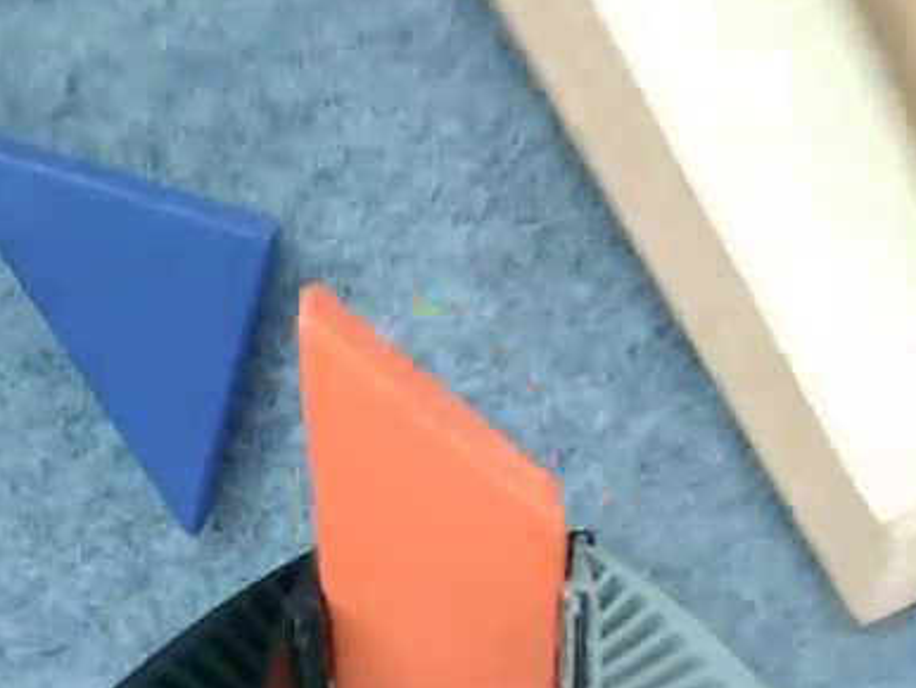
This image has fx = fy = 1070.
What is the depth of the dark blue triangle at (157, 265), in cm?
14.7
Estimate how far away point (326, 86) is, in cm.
14.4
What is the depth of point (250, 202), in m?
0.150
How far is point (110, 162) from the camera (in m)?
0.149
